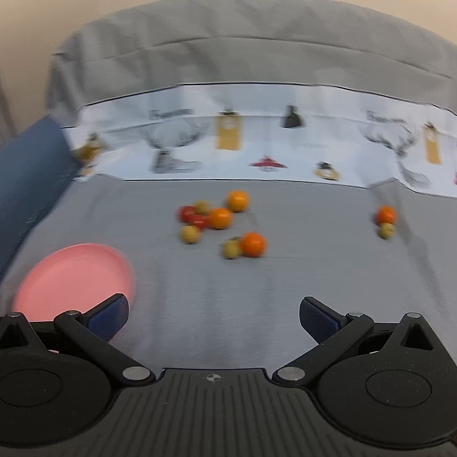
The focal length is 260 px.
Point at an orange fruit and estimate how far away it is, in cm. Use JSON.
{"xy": [252, 243], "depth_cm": 38.0}
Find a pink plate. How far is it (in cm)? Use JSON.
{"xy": [77, 276], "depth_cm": 36.6}
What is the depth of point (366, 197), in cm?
47.9
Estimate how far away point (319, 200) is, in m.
0.48
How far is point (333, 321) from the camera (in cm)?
9.3
